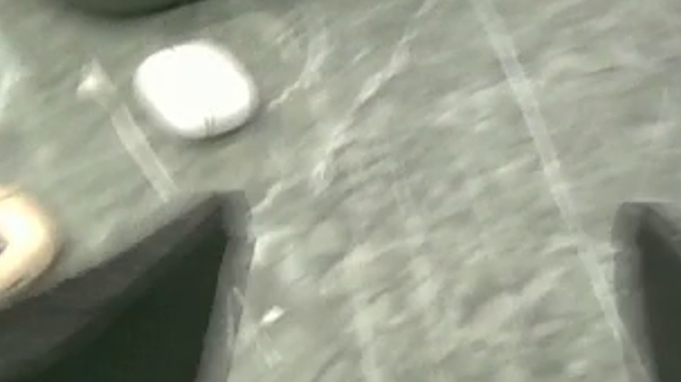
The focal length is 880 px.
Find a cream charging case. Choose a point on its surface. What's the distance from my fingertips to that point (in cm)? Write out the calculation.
Where the fingertips would meet: at (431, 218), depth: about 14.9 cm
Cream charging case: at (192, 86), depth: about 40.6 cm
Ahead = object depth - fingertip depth = 40.6 - 14.9 = 25.7 cm
Right of the fingertips: about -12.1 cm
Down from the fingertips: about -3.0 cm
Total distance = sqrt(ahead^2 + right^2 + down^2) = sqrt(25.7^2 + (-12.1)^2 + (-3.0)^2) = 28.6 cm
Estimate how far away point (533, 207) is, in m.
0.409
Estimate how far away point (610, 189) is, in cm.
42.2
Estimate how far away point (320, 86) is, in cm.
44.7
